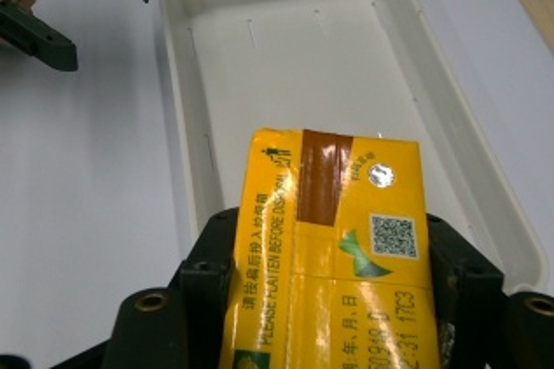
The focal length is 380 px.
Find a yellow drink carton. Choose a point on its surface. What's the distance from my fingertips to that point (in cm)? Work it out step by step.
Where the fingertips would meet: at (316, 230), depth: about 11.2 cm
Yellow drink carton: at (331, 343), depth: about 7.4 cm
Forward = object depth - fingertip depth = 7.4 - 11.2 = -3.8 cm
Right of the fingertips: about 0.0 cm
Down from the fingertips: about 2.0 cm
Straight-line distance = sqrt(forward^2 + right^2 + down^2) = sqrt((-3.8)^2 + 0.0^2 + 2.0^2) = 4.3 cm
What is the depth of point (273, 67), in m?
0.330
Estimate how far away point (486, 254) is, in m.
0.262
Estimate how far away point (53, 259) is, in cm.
26.1
